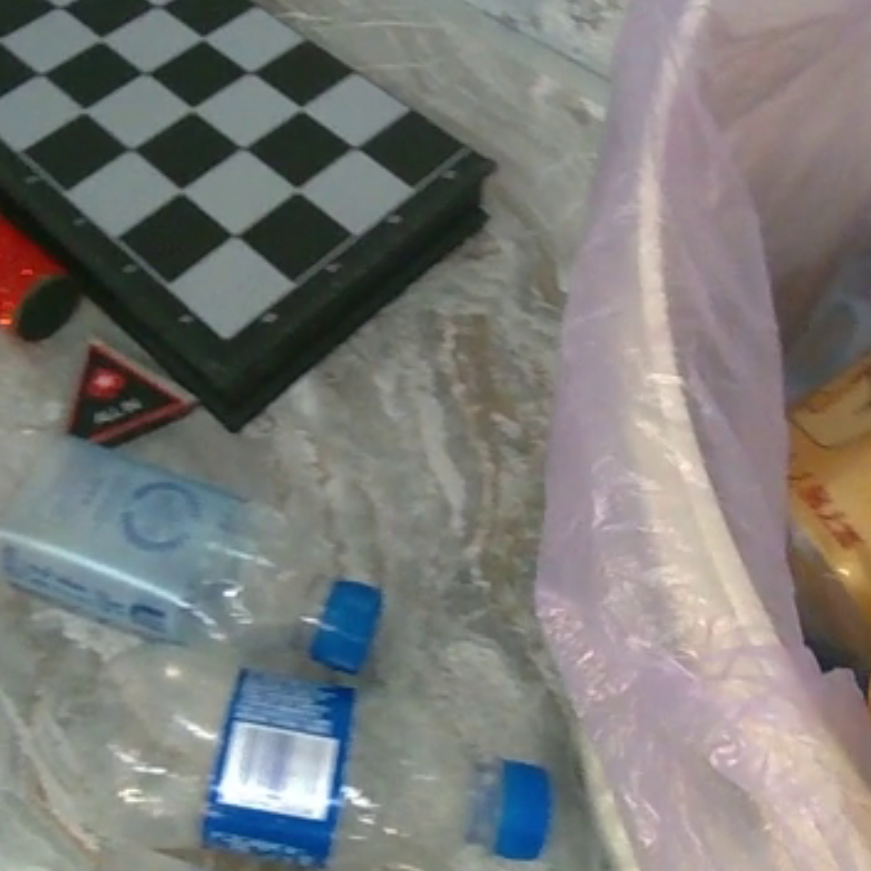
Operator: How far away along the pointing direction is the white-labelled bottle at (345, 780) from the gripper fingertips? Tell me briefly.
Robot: Something like 14.3 cm.
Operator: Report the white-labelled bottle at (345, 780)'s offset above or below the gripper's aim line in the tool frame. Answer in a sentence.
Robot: You'd move 19.5 cm down.
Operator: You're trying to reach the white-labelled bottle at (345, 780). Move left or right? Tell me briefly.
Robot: My answer: left.
